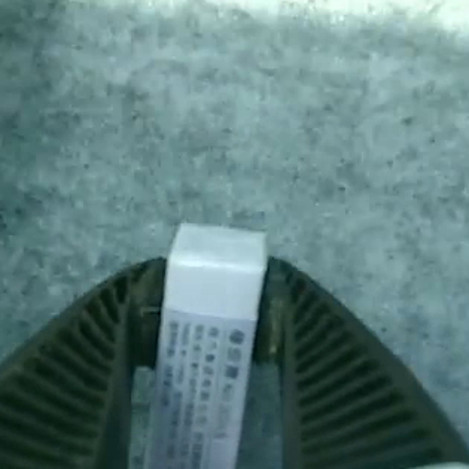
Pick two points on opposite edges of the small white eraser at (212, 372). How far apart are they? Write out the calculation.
Actual span ≈ 1.6 cm
Edges: (156, 364), (247, 377)
Span in the image = √((247 - 156)² + (377 - 364)²) = 92 px
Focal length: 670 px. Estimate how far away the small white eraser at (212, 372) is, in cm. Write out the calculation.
Distance from the camera = focal length · actual span / span in the image = 670 · 1.6 / 92 = 11.7 cm
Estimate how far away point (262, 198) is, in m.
0.144
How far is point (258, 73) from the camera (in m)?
0.140
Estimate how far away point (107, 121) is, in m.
0.145
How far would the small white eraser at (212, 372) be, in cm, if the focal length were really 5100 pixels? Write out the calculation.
Distance from the camera = focal length · actual span / span in the image = 5100 · 1.6 / 92 = 88.7 cm
